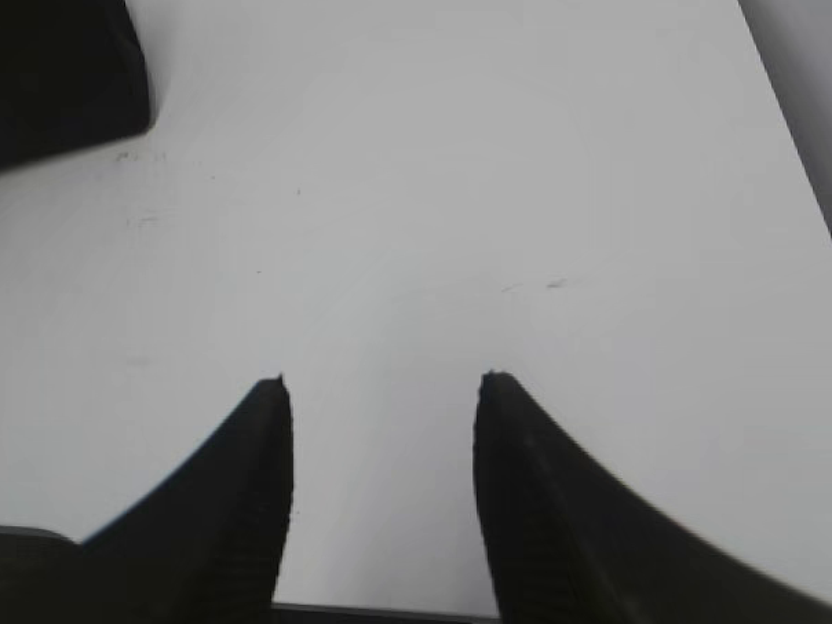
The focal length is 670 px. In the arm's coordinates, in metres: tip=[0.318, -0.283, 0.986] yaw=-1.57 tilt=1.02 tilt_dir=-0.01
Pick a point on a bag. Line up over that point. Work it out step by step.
Bag: at (47, 68)
Spot straight below the gripper: (378, 614)
Error right in the picture ≈ -0.187 m
Error up in the picture ≈ 0.281 m
Picture right, in the arm's axes = (cos(yaw), sin(yaw)) = (cos(-1.57), sin(-1.57)) = (0.001, -1.000)
Picture up, in the arm's axes = (-sin(yaw), cos(yaw)) = (1.000, 0.001)
Move = error right × picture right + error up × picture up = -0.187 × (0.001, -1.000) + 0.281 × (1.000, 0.001) = (0.281, 0.187) m
New position = tip + move = (0.318, -0.283) + (0.281, 0.187) = (0.599, -0.096) m
Distance to move = √(0.281² + 0.187²) = 0.338 m
Lined up already (within 0.02 m)? 0.338 ≥ 0.02, so no
